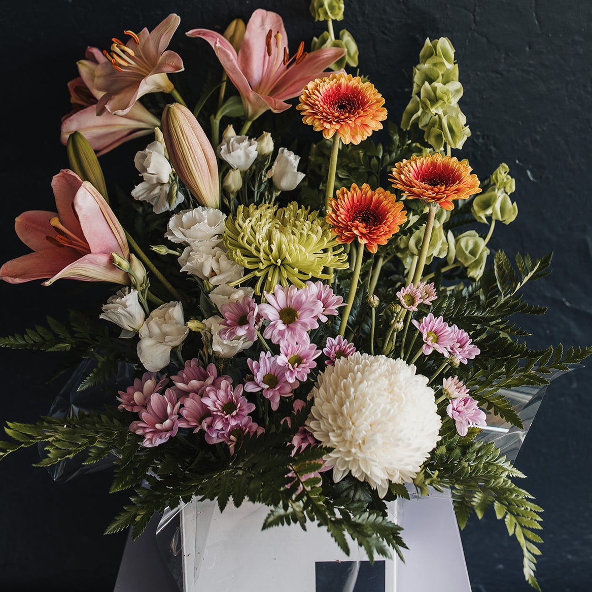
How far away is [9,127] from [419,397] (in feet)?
2.55

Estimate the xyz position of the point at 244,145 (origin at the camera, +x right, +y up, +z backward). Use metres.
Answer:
(-0.06, 0.18, -0.72)

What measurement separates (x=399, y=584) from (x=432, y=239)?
0.50 meters

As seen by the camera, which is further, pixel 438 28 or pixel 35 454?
pixel 35 454

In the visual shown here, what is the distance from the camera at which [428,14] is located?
904mm

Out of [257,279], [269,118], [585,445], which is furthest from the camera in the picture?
[585,445]

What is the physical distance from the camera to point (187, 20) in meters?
0.90

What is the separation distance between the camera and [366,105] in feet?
2.08

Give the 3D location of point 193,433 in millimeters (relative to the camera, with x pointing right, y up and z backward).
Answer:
(-122, -163, -719)

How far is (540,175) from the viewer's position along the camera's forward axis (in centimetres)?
98

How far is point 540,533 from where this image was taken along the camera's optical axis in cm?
119

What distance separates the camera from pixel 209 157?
703 millimetres

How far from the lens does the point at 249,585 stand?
0.78 metres

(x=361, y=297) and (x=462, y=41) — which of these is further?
(x=462, y=41)

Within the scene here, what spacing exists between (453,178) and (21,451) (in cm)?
94

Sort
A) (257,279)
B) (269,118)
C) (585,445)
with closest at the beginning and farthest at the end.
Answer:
1. (257,279)
2. (269,118)
3. (585,445)

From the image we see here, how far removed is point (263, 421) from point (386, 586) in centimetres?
28

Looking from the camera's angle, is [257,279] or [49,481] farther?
[49,481]

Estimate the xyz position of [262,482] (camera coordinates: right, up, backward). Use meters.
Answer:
(-0.03, -0.18, -0.59)

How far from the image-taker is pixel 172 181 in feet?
2.30

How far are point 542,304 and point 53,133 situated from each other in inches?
34.3

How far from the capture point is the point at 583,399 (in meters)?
1.10

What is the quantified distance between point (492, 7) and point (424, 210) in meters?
0.36
